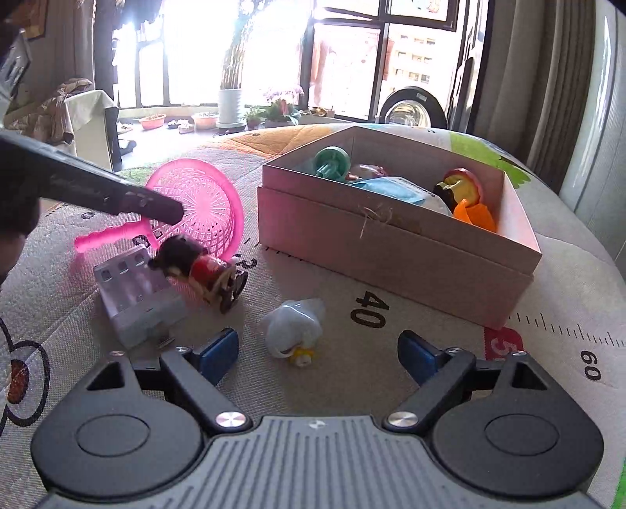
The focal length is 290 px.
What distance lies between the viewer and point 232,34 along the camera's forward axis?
6.735 ft

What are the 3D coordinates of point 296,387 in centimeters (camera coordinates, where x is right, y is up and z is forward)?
(-1.1, -6.5, 14.3)

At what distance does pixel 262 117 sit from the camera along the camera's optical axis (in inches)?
93.56

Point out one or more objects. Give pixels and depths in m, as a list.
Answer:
- pink box (395, 250): 0.182 m
- white duck toy (294, 327): 0.146 m
- small doll (197, 269): 0.162 m
- grey battery charger (135, 289): 0.157 m

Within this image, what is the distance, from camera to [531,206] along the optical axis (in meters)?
0.33

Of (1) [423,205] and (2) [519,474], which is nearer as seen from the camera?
(2) [519,474]

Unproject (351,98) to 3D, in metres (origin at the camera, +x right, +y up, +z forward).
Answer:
(0.321, 1.551, 2.414)

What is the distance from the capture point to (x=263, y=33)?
218.6cm

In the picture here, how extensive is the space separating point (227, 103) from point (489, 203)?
108.74 inches

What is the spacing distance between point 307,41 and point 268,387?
296.4 cm

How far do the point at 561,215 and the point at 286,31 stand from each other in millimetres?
2889

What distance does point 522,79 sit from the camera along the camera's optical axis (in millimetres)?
507

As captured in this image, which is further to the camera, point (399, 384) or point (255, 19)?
point (255, 19)

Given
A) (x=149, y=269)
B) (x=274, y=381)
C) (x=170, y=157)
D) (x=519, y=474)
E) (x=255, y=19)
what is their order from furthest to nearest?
1. (x=255, y=19)
2. (x=170, y=157)
3. (x=149, y=269)
4. (x=274, y=381)
5. (x=519, y=474)

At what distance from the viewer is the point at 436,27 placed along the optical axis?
1.56 metres

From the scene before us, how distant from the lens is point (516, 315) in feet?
0.63

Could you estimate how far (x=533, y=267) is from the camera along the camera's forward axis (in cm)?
14.2

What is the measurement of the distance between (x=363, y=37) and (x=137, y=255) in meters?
2.78
